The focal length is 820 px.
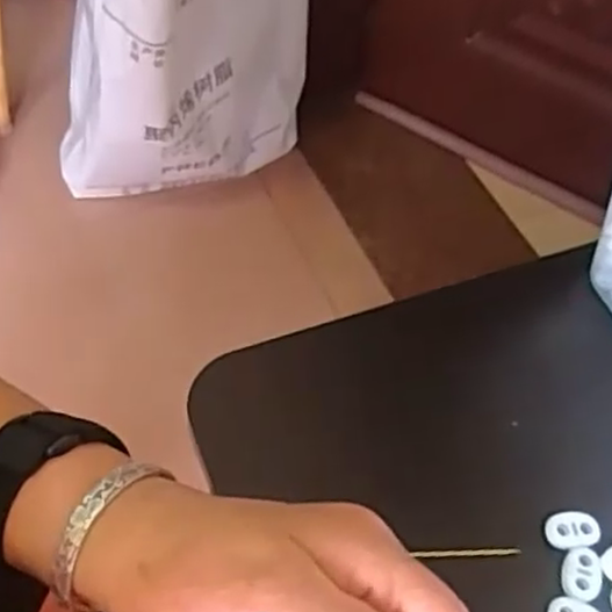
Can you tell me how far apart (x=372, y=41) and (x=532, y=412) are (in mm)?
1414

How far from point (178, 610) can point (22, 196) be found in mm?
1689

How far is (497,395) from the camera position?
38.8cm

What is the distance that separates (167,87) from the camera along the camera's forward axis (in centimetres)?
114.6

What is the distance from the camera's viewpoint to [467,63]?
1.485 meters

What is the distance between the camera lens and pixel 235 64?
1.298 m

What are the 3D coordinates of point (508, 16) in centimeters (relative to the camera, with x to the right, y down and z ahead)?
(33.2, -47.9, 136.3)

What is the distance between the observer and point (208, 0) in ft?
3.820

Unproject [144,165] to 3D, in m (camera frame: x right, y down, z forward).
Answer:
(-0.264, -0.229, 1.321)

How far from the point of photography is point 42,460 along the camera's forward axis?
0.883 feet

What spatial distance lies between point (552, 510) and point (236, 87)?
3.609 feet

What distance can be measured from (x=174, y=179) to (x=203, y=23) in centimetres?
29.5

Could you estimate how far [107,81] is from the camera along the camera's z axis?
112.2 centimetres

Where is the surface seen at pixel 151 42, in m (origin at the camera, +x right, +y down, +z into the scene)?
(-0.202, -0.343, 1.056)

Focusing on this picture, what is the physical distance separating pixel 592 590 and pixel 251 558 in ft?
0.579

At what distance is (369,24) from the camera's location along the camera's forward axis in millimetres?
1665

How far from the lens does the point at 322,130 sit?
1.658m
